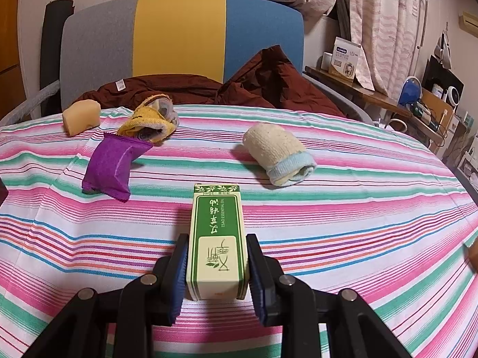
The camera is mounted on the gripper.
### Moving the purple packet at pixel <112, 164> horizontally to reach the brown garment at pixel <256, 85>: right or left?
right

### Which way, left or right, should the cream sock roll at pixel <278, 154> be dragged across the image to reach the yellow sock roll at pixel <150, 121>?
left

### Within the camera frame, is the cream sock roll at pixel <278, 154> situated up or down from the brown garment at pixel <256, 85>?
down

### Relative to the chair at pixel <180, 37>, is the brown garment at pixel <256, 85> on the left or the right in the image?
right

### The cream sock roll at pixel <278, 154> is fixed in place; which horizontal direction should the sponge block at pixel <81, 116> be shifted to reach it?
right

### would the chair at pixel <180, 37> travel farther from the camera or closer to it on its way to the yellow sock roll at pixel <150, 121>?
closer

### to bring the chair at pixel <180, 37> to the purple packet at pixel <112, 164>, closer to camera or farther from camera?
closer

